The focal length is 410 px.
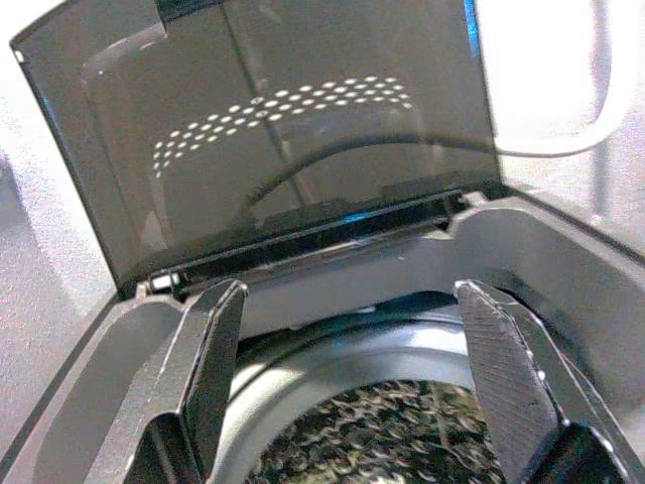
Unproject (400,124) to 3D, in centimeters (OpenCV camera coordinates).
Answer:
(7.9, -12.5, 43.9)

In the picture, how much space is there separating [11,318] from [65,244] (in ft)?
0.426

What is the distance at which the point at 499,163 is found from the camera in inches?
17.85

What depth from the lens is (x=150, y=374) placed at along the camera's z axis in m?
0.075

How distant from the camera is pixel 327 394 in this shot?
52.0 centimetres

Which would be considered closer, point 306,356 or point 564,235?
point 564,235

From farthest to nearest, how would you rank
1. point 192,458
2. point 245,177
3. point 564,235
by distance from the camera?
point 245,177 → point 564,235 → point 192,458

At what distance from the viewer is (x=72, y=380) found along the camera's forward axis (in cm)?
32.8

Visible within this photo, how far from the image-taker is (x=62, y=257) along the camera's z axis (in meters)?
0.585

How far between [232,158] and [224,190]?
37mm

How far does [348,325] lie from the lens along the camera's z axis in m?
0.515

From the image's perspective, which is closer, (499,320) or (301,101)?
(499,320)

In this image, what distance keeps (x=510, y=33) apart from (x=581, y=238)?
41.4 cm

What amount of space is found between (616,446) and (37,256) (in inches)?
25.73

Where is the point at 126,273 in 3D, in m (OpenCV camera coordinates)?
(-0.248, 0.040, 0.508)

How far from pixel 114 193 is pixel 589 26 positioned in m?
0.686

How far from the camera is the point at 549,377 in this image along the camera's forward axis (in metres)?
0.071

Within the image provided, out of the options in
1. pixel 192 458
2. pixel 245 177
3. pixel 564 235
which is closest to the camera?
pixel 192 458

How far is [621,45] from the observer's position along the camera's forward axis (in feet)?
1.968

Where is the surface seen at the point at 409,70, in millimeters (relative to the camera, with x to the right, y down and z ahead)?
(85, -175, 419)

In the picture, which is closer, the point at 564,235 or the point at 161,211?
the point at 564,235

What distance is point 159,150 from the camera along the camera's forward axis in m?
0.446

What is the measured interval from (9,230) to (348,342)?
1.503 feet
